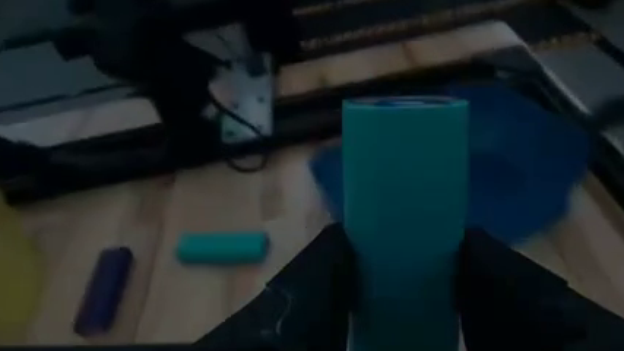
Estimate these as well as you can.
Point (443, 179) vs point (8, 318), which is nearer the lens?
Point (443, 179)
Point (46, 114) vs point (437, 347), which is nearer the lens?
Point (437, 347)
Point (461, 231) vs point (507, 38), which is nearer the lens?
Point (461, 231)
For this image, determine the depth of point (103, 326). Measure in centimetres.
Approx. 37.9 centimetres
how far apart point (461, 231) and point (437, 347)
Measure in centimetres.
Approx. 2.6 centimetres
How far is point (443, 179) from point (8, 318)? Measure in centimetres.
Approx. 42.9 centimetres
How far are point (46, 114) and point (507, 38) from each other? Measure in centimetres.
Approx. 62.4 centimetres
